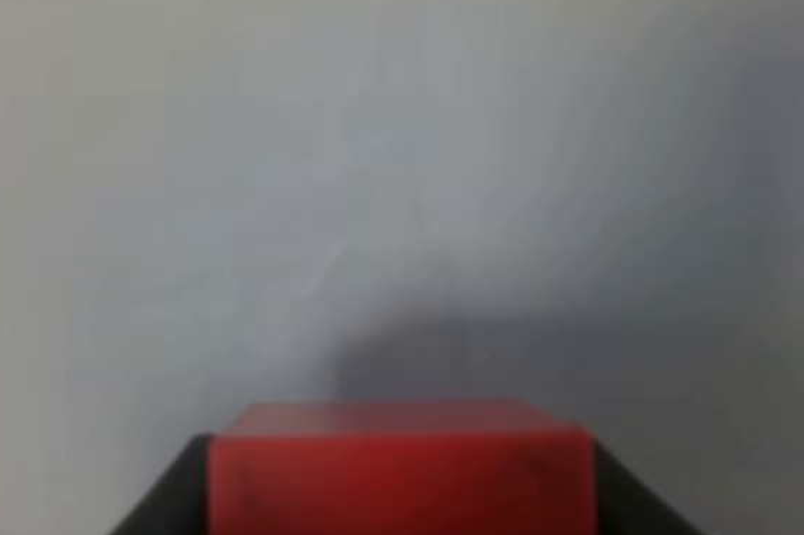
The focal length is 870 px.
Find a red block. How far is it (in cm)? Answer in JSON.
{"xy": [424, 498], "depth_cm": 10.9}
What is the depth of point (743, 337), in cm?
15.6
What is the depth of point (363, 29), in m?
0.17
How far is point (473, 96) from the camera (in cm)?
16.4
